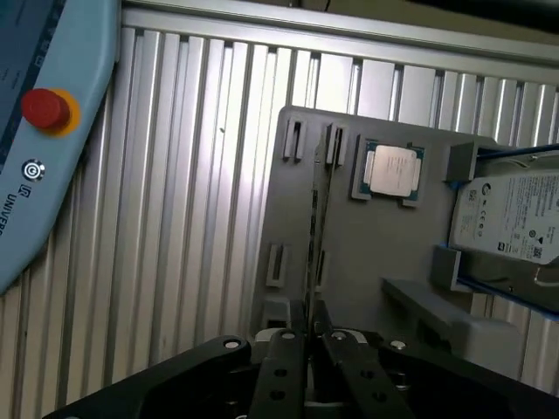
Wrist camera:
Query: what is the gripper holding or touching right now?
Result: it seems to be holding a thin upright piece seen edge-on, though it's hard to tell what it is.
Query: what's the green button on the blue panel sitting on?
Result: the big button is actually red, and it sits on a yellow-orange base.
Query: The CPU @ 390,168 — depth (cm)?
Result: 30.0cm
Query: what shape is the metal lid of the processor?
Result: roughly square
